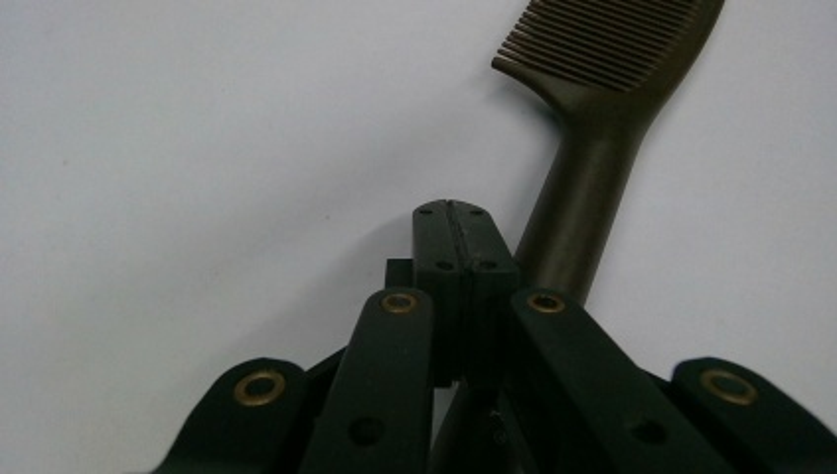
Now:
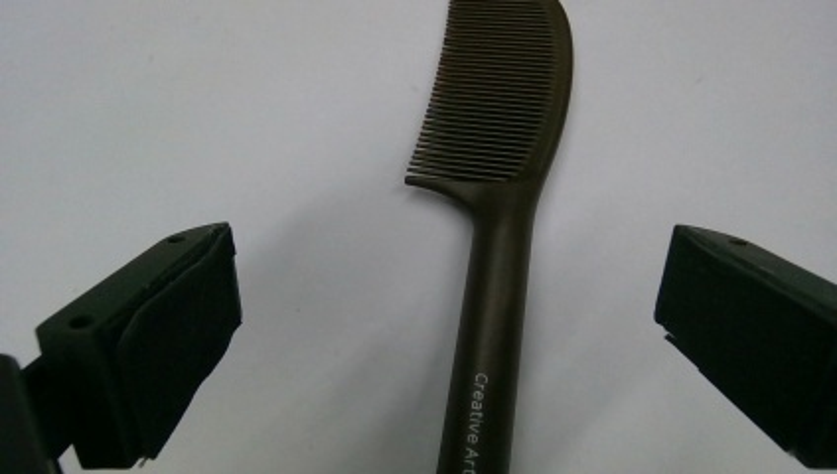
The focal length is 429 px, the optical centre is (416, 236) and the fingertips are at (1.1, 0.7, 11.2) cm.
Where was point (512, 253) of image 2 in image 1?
[606, 175]
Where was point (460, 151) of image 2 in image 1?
[569, 46]
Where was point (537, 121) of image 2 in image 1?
[674, 30]
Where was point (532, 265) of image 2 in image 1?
[624, 199]
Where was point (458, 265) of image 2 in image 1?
[535, 177]
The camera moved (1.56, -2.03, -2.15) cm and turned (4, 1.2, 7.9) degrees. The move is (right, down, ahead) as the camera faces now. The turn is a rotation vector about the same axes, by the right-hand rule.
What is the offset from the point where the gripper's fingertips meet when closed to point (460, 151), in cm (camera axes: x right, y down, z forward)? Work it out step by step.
In image 1: (569, 46)
Lens distortion: small
With the camera's turn undone = (569, 46) rotated by (-4, -1.2, -7.9) degrees = (530, 64)
Disparity in y = 64 - 151 = -87 px
Pixels from centre = 64 - 236 = -172 px
Depth = (focal length * move down - pixels from centre * move ahead) / disparity = (429 * (-2.03) - (-172) * (-2.15)) / (-87) = (-870.87 - 369.8) / (-87) = -1240.67 / (-87) = 14.3 cm
Right of the camera = (x - centre x) * depth / focal length = (460 - 416) * 14.3 / 429 = 1.5 cm
Down from the camera = (y - centre y) * depth / focal length = (151 - 236) * 14.3 / 429 = -2.8 cm
Offset = (right, down, depth) - fingertips = (1.5, -2.8, 14.3) - (1.1, 0.7, 11.2) = (0.4, -3.5, 3.1) cm
Would the fingertips close on that exact spot? no
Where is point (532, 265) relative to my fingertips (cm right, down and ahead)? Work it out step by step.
In image 1: (624, 199)
Lens distortion: small
With the camera's turn undone = (624, 199) rotated by (-4, -1.2, -7.9) degrees = (607, 202)
Disparity in x = 607 - 532 = 75 px
Pixels from centre = 607 - 416 = 191 px
Depth = (focal length * move right - pixels from centre * move ahead) / disparity = (429 * 1.56 - 191 * (-2.15)) / 75 = (669.24 - (-410.65)) / 75 = 1079.89 / 75 = 14.4 cm
Right of the camera = (x - centre x) * depth / focal length = (532 - 416) * 14.4 / 429 = 3.9 cm
Down from the camera = (y - centre y) * depth / focal length = (265 - 236) * 14.4 / 429 = 1.0 cm
Offset = (right, down, depth) - fingertips = (3.9, 1.0, 14.4) - (1.1, 0.7, 11.2) = (2.8, 0.3, 3.2) cm
Would the fingertips close on that exact spot? no
